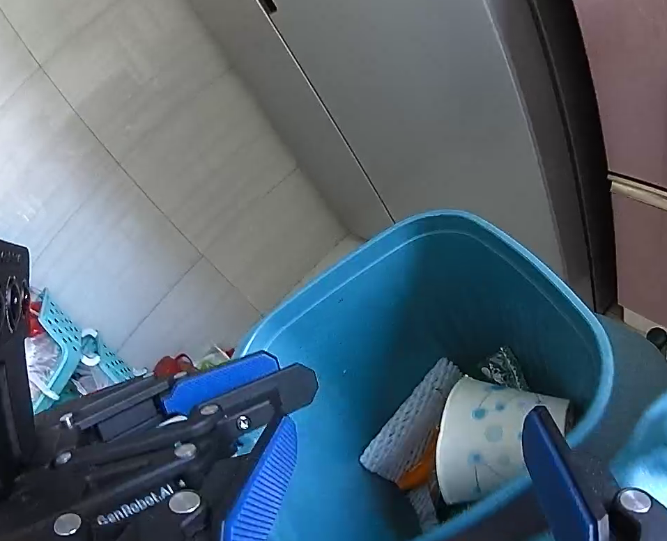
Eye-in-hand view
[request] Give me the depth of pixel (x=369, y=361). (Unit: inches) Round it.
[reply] It's 13 inches away.
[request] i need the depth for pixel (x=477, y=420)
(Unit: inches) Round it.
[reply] It's 9 inches away.
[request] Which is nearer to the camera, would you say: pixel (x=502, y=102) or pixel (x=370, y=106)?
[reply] Pixel (x=502, y=102) sits closer.
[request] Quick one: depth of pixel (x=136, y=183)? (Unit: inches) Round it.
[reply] It's 44 inches away.
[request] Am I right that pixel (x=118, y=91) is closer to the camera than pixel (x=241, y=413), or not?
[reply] No.
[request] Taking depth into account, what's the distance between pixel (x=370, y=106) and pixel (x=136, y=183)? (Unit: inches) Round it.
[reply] Just about 29 inches.
